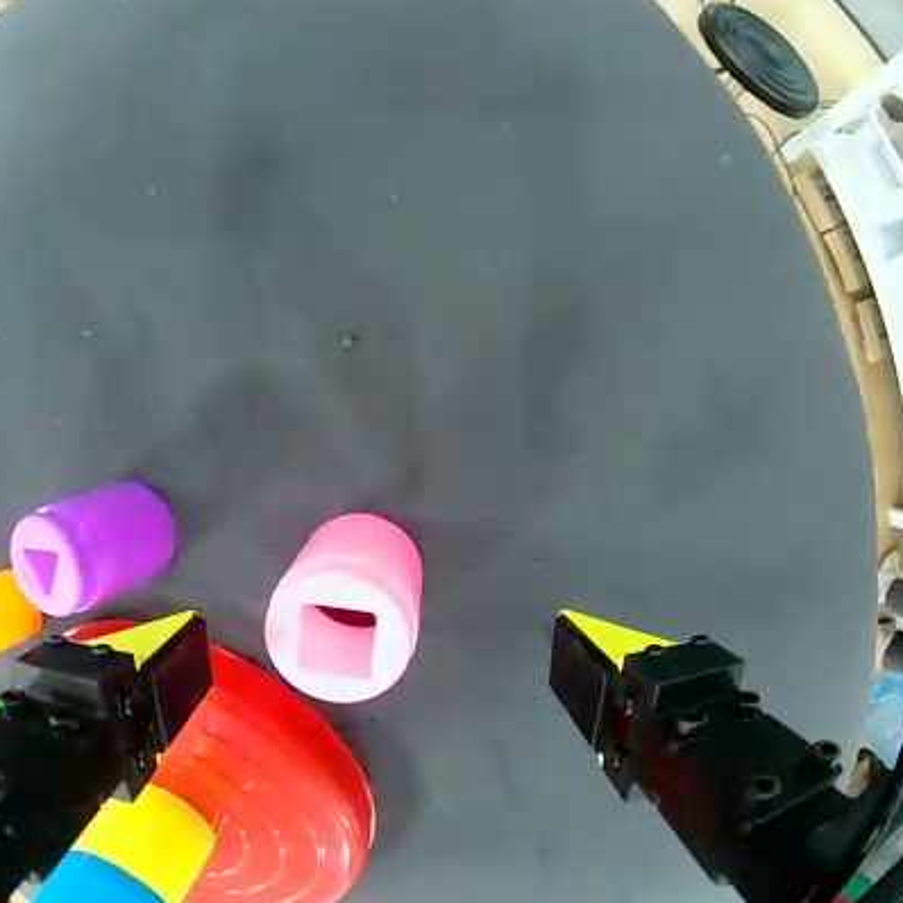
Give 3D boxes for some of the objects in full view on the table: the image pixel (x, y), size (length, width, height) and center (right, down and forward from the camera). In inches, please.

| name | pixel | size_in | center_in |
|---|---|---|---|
| pink cylinder block | [343, 620] | [1.4, 1.2, 2.1] | [-1.0, 1.5, 4.8] |
| pink cylinder block | [76, 554] | [1.4, 1.3, 2.0] | [-4.2, 1.1, 4.6] |

